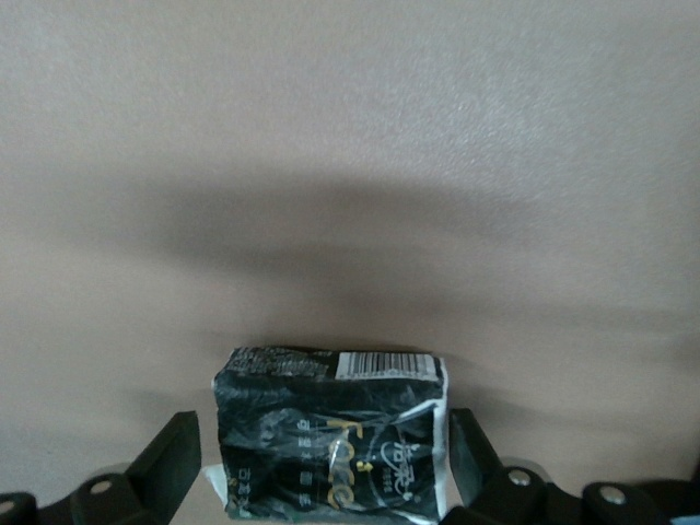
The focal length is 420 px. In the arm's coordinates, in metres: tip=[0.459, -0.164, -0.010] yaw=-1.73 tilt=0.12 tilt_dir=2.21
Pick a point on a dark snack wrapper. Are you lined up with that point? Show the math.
Dark snack wrapper: at (328, 427)
Going straight down, the gripper lands at: (324, 418)
Error right in the image: about 0.006 m
Error up in the image: about 0.014 m (measured parallel to the ground, though from here the point appears below the landing spot)
Image right, in the arm's axes = (cos(yaw), sin(yaw)) = (cos(-1.73), sin(-1.73)) = (-0.159, -0.987)
Image up, in the arm's axes = (-sin(yaw), cos(yaw)) = (0.987, -0.159)
Move = error right * image right + error up * image up = 0.006 * (-0.159, -0.987) + 0.014 * (0.987, -0.159) = (0.013, -0.008) m
Target = tip + move = (0.459, -0.164) + (0.013, -0.008) = (0.472, -0.172) m
Length of the move = sqrt(0.013^2 + (-0.008)^2) = 0.015 m
Lined up (within 0.02 m)? 0.015 < 0.02, so yes
